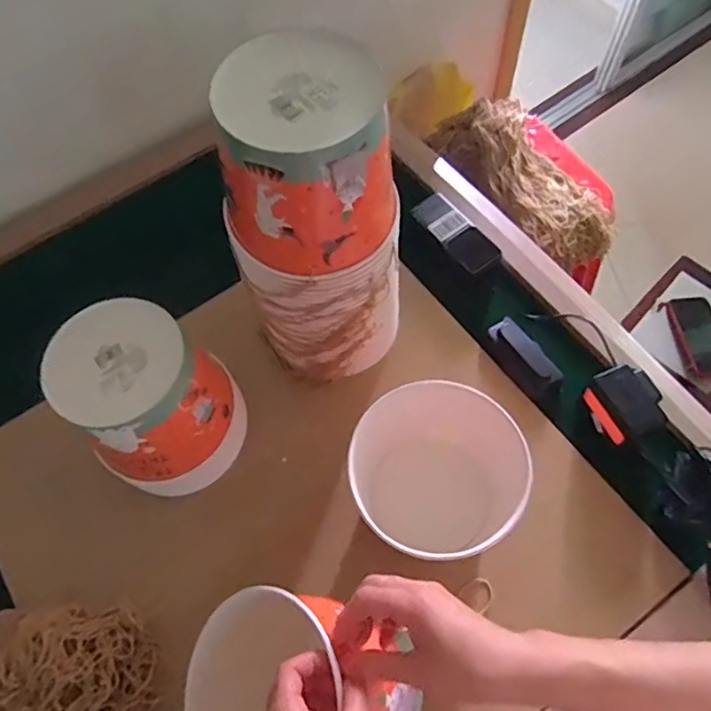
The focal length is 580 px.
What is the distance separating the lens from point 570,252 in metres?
0.94

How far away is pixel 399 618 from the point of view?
0.40m

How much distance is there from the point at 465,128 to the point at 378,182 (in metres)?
0.64

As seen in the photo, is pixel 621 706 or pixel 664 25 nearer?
pixel 621 706

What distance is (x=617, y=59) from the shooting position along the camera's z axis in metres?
1.84

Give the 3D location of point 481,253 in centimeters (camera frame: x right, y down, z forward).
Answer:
(16.0, -13.0, 73.3)

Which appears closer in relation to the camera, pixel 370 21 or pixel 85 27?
pixel 85 27

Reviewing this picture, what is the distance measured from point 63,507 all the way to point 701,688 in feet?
2.26

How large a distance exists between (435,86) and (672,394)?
0.84m

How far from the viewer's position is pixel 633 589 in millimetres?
590

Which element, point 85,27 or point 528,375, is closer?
point 528,375

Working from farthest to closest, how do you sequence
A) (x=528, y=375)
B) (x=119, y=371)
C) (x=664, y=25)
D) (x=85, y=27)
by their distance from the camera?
(x=664, y=25), (x=85, y=27), (x=528, y=375), (x=119, y=371)

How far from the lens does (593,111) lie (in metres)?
2.01

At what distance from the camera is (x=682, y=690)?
35.4cm

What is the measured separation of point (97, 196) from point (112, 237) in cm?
10.3

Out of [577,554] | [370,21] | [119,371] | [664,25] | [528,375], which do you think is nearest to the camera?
[119,371]

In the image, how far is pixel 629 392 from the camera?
24.68 inches

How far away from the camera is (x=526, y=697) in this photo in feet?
1.21

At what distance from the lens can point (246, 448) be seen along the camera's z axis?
2.882 feet

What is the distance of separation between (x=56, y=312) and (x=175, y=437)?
1.369 ft

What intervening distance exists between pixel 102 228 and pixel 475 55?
0.95 m

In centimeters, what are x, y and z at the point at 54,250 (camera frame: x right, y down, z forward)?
(-44.0, -15.4, 84.7)

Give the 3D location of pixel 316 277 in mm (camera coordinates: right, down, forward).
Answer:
(-35, -69, 509)
